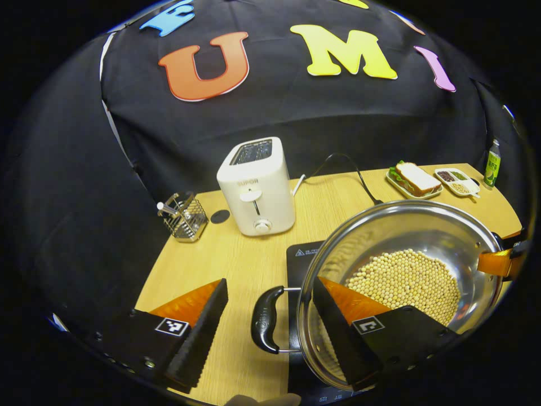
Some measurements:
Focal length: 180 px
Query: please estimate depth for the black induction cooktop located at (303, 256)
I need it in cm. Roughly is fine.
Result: About 25 cm.
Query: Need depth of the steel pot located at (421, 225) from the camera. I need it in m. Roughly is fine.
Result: 0.17 m or so.
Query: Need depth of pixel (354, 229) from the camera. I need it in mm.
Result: 178 mm.
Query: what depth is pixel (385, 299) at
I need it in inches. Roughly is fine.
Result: Its depth is about 6 in.
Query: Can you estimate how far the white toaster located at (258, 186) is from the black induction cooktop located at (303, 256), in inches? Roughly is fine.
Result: Estimated: 5 in.
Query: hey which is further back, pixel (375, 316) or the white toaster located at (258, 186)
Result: Probably the white toaster located at (258, 186).
